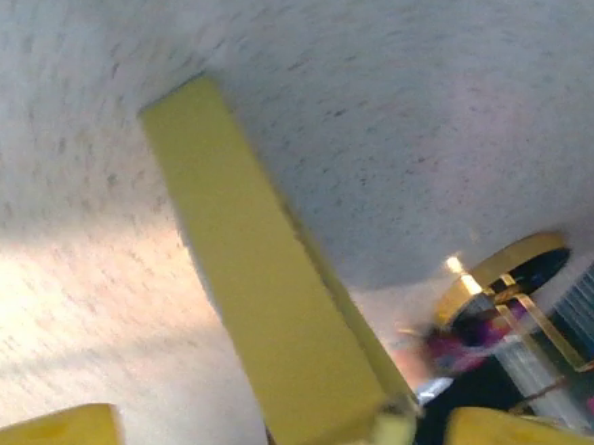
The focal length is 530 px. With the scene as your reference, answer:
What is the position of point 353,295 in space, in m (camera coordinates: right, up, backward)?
(0.044, -0.058, -0.419)

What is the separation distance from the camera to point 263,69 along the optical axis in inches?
8.07

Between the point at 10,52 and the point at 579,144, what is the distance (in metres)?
0.38

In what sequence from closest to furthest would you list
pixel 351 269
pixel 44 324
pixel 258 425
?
pixel 44 324 → pixel 351 269 → pixel 258 425

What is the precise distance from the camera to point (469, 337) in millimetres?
602

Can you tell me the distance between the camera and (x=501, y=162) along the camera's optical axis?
0.36 metres

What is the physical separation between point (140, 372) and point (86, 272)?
13.4 cm

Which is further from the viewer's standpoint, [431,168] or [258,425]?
[258,425]

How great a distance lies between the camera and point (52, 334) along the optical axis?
0.900 ft

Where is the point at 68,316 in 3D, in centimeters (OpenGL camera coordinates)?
(-11.9, -4.9, -26.8)

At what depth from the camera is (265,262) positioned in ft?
0.50

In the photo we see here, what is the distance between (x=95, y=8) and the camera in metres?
0.16

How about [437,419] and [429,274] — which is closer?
[429,274]

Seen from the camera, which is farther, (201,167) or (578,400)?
(578,400)

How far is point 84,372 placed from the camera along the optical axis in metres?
0.32

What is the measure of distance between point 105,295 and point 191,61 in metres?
0.14

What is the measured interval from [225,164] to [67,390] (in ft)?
0.77

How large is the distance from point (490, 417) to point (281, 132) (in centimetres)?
17.4

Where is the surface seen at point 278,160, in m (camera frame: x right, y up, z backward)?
(-0.009, 0.029, -0.252)

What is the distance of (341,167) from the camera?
0.28 m

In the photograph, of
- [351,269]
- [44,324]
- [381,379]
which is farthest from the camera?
[351,269]

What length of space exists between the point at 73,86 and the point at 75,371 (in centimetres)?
20.5

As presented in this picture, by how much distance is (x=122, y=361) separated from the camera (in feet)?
1.09
